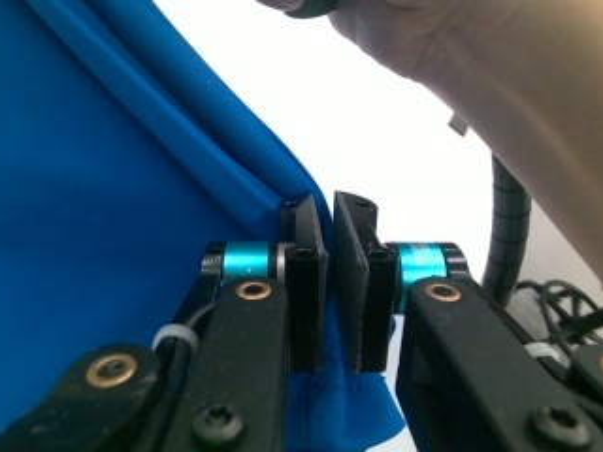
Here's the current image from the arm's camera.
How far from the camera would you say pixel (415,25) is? about 5.4 in
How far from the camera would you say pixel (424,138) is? about 13.5 in
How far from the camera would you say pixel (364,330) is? about 3.7 in
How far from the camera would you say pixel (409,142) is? about 12.8 in
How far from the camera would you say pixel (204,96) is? about 4.7 in
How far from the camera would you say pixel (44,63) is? about 5.3 in
